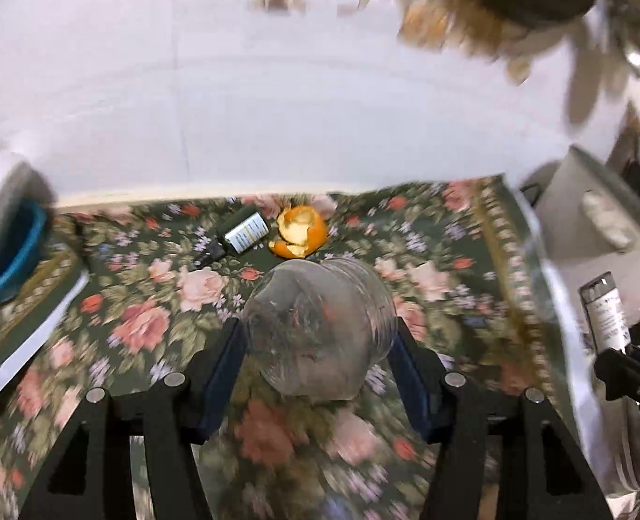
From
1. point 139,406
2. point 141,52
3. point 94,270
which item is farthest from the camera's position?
point 94,270

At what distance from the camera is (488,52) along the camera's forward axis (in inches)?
8.68

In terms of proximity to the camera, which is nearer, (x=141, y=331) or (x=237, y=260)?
(x=141, y=331)

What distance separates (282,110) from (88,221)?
30.9cm

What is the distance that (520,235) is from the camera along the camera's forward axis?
0.959 feet

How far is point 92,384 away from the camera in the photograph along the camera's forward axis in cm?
19.2

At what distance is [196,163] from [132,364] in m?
0.23

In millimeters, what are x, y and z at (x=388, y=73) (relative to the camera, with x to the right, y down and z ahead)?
(72, -191, 246)

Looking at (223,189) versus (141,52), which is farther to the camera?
(223,189)

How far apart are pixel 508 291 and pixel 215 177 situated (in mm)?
379

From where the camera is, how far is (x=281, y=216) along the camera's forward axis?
33.5 cm

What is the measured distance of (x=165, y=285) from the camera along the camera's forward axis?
11.06 inches

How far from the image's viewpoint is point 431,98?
27.0cm

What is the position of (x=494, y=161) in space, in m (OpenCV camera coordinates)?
(0.251, -0.140, 0.341)

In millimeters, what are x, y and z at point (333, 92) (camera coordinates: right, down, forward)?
(14, -171, 259)

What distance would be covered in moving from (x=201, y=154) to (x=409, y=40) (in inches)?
10.21

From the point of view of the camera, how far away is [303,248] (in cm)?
31.4

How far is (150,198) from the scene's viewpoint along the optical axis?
0.31 meters

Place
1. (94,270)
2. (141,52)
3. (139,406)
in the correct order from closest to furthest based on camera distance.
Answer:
(139,406), (141,52), (94,270)

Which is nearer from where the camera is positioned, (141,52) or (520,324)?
(141,52)

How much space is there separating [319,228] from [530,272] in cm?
26.2

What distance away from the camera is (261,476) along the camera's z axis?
0.18 metres

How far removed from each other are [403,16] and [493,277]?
0.31 metres
